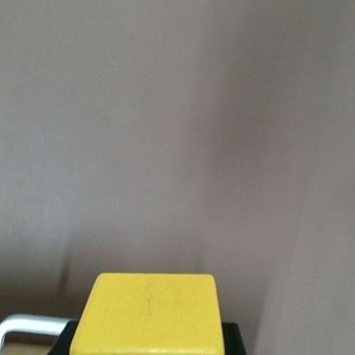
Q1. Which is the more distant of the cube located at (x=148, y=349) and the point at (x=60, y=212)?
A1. point at (x=60, y=212)

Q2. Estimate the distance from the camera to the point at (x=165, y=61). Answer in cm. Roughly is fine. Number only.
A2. 49

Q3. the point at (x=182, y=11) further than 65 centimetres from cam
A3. no

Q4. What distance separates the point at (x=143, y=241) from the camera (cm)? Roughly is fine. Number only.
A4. 51

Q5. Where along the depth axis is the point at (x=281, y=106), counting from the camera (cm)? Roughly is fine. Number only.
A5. 52

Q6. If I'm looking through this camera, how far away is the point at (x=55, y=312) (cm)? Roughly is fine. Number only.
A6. 50

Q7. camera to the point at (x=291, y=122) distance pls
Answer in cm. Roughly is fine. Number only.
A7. 52

